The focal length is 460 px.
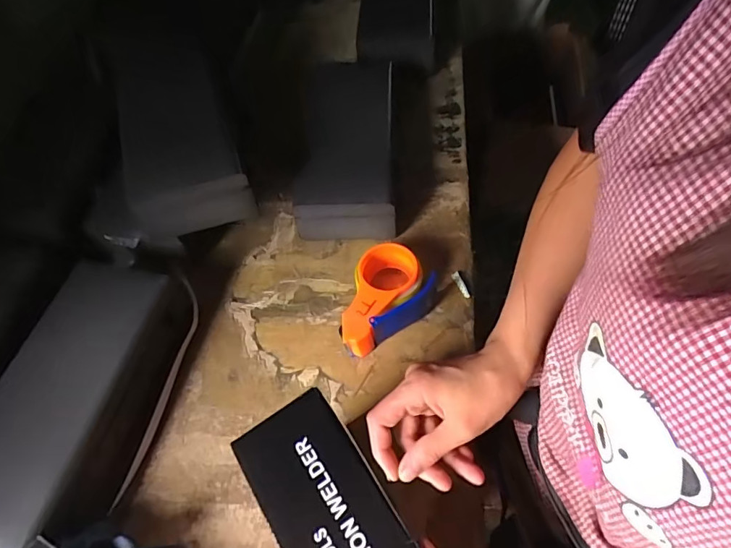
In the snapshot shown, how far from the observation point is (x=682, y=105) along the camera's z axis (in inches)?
8.34

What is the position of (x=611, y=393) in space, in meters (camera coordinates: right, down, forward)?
(0.134, 0.065, 0.250)

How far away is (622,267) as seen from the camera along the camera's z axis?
0.232m

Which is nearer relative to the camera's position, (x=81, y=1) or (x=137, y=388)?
(x=137, y=388)

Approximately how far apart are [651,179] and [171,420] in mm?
586

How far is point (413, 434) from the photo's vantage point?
38.0 cm

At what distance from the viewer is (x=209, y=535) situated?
0.522 meters

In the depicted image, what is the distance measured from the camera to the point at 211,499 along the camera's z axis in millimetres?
543

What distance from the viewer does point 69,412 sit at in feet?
2.289

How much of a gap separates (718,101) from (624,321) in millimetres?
105

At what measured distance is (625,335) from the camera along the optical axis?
0.230 m

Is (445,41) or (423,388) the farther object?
(445,41)

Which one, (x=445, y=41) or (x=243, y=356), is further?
(x=445, y=41)

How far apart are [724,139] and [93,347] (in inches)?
29.98

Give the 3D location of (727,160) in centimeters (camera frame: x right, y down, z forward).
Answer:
(15.0, -4.7, 19.0)

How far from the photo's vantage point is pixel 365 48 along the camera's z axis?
80.4 cm

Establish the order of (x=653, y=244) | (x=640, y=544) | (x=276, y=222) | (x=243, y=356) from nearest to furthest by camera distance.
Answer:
1. (x=653, y=244)
2. (x=640, y=544)
3. (x=243, y=356)
4. (x=276, y=222)

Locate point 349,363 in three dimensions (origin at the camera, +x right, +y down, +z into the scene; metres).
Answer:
(-0.022, 0.120, 0.619)

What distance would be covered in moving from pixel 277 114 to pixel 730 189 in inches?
32.53

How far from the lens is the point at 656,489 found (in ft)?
0.767

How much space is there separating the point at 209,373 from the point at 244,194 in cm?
24.6

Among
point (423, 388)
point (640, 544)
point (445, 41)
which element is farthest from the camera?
point (445, 41)

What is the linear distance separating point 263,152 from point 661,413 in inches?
36.63
